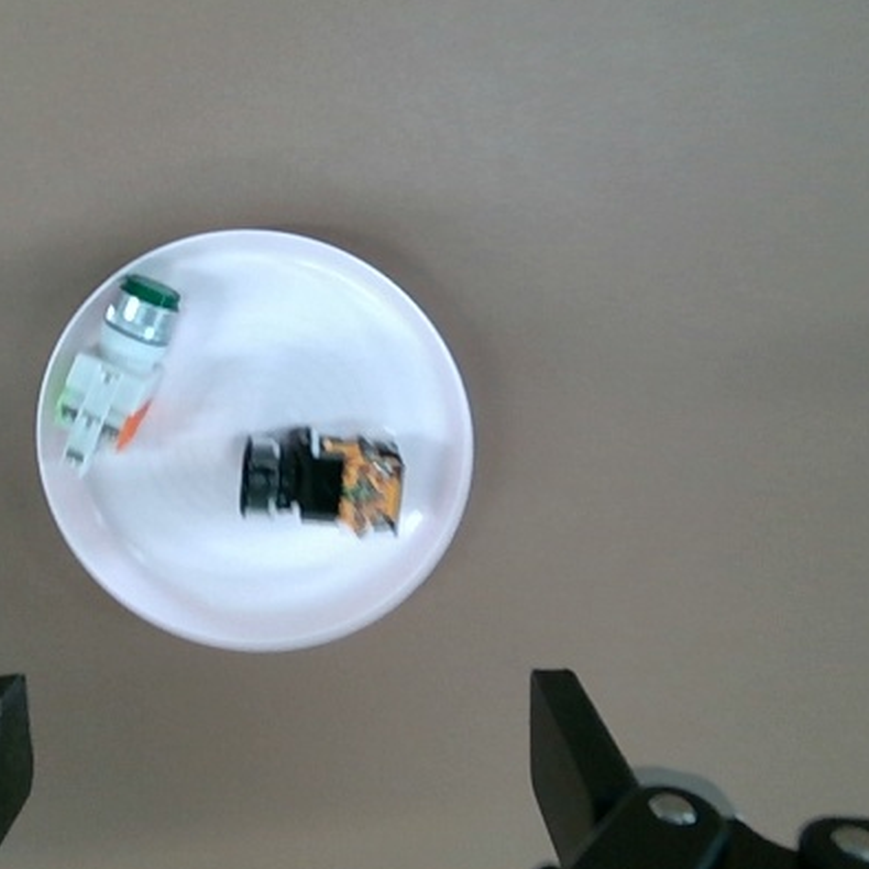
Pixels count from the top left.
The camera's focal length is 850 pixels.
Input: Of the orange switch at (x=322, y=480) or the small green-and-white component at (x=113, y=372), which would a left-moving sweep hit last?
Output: the small green-and-white component
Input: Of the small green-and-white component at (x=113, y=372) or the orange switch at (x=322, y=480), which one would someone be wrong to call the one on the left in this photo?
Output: the orange switch
